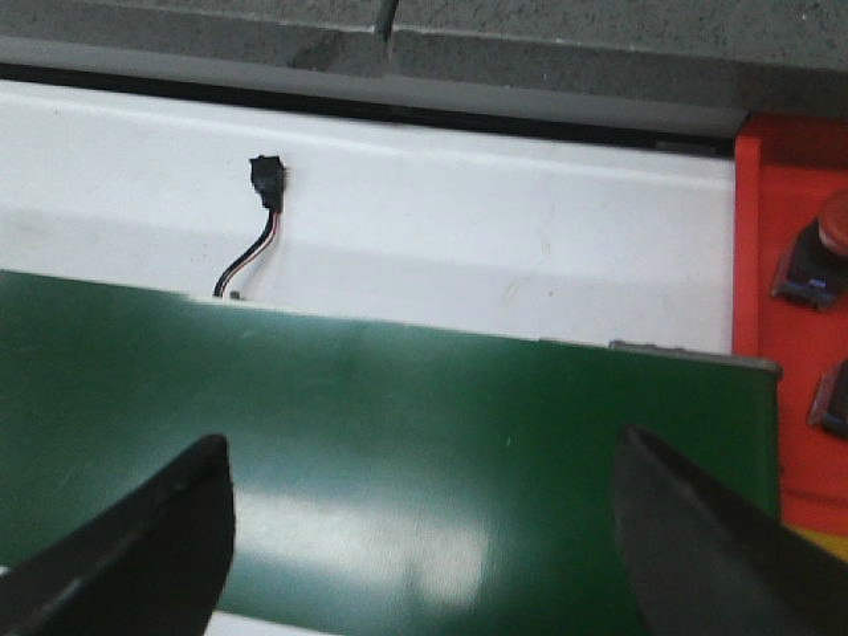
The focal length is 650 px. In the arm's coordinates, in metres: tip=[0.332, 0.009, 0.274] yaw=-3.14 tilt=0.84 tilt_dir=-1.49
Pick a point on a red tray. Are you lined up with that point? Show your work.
Red tray: at (790, 158)
Going straight down, the gripper lands at: (475, 576)
Offset right in the picture ≈ 0.209 m
Offset up in the picture ≈ 0.245 m
Picture right, in the arm's axes = (cos(yaw), sin(yaw)) = (cos(-3.14), sin(-3.14)) = (-1.000, -0.002)
Picture up, in the arm's axes = (-sin(yaw), cos(yaw)) = (0.002, -1.000)
Move = offset right · picture right + offset up · picture up = 0.209 · (-1.000, -0.002) + 0.245 · (0.002, -1.000) = (-0.209, -0.245) m
Goal = tip + move = (0.332, 0.009) + (-0.209, -0.245) = (0.123, -0.236) m
Length of the move = √((-0.209)² + (-0.245)²) = 0.322 m
Lined up (within 0.02 m)? 0.322 ≥ 0.02, so no
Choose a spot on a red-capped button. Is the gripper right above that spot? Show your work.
Red-capped button: at (835, 211)
Going straight down, the gripper lands at: (475, 576)
Offset right in the picture ≈ 0.186 m
Offset up in the picture ≈ 0.163 m
Picture right, in the arm's axes = (cos(yaw), sin(yaw)) = (cos(-3.14), sin(-3.14)) = (-1.000, -0.002)
Picture up, in the arm's axes = (-sin(yaw), cos(yaw)) = (0.002, -1.000)
Move = offset right · picture right + offset up · picture up = 0.186 · (-1.000, -0.002) + 0.163 · (0.002, -1.000) = (-0.186, -0.163) m
Goal = tip + move = (0.332, 0.009) + (-0.186, -0.163) = (0.146, -0.154) m
Length of the move = √((-0.186)² + (-0.163)²) = 0.247 m
Lined up (within 0.02 m)? 0.247 ≥ 0.02, so no
